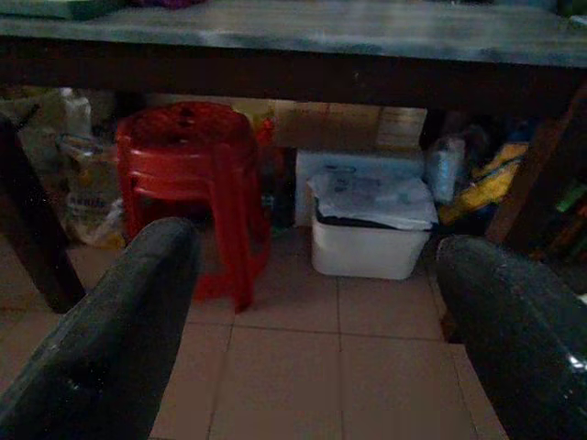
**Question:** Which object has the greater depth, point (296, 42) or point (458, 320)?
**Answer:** Point (296, 42).

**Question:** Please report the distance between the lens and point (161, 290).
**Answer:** Approx. 7.3 centimeters.

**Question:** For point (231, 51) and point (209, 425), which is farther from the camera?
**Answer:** Point (209, 425).

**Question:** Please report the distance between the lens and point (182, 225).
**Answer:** Approx. 9.0 centimeters.

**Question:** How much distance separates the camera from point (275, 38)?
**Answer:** Approx. 48.2 centimeters.

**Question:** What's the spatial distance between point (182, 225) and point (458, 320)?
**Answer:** Approx. 7.1 centimeters.

